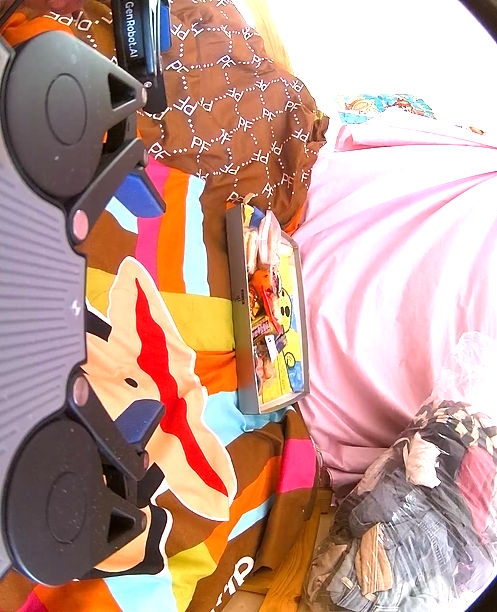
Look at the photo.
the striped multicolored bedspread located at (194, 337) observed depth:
37.8 centimetres
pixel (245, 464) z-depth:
34.2 centimetres
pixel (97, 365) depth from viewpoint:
23.6 centimetres
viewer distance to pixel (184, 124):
36.0 centimetres
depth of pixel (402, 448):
41.6 centimetres
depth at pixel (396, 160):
59.4 centimetres
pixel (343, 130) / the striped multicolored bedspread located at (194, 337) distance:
74.1 centimetres
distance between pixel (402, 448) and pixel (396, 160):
70.0 centimetres
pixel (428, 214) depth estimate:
58.3 centimetres
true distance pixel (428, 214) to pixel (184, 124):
63.2 centimetres
